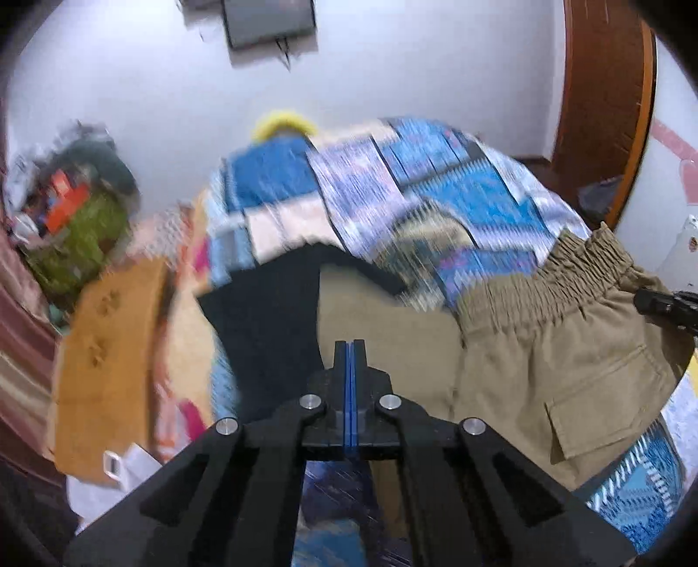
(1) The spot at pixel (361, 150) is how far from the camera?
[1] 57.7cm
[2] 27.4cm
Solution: [1]
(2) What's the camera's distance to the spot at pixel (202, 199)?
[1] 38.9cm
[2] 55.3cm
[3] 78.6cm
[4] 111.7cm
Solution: [2]
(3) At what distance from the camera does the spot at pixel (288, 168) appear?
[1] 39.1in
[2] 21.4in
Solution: [2]
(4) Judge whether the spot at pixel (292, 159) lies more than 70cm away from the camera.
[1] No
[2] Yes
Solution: [1]
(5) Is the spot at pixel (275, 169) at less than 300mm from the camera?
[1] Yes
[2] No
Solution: [2]
